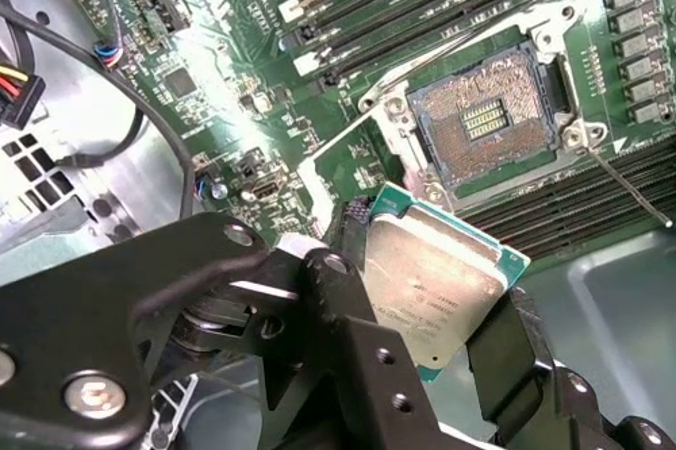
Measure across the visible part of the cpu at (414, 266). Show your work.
True size ≈ 4.3 cm
Opposite edges: (361, 222), (481, 322)
Apparent size = sqrt((481 - 361)^2 + (322 - 222)^2) = 156 px
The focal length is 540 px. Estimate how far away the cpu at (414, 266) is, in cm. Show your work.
Depth = focal length * true size / apparent size = 540 * 4.3 / 156 = 14.9 cm
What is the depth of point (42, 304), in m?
0.072
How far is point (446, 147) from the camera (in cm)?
25.5
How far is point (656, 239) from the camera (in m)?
0.279
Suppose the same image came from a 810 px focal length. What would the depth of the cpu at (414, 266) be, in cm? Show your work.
Depth = focal length * true size / apparent size = 810 * 4.3 / 156 = 22.3 cm
